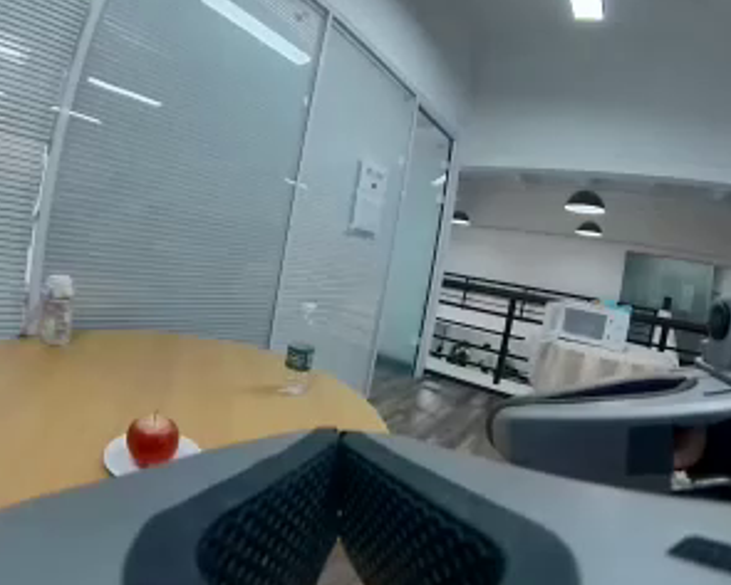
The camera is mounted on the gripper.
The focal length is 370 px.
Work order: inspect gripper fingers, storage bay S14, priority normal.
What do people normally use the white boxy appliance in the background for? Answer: It looks like a microwave, which is normally used for heating food.
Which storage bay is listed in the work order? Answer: The work order lists storage bay S14.
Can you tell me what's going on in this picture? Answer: A dark gripper is in front of a round wooden table holding a red apple on a white plate and two bottles, in an office with glass walls and blinds.
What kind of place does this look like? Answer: An office with glass partitions
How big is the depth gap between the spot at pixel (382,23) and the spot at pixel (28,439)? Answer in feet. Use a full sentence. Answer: The difference in camera distance, the spot at pixel (382,23) minus the spot at pixel (28,439), is 5.3 feet.
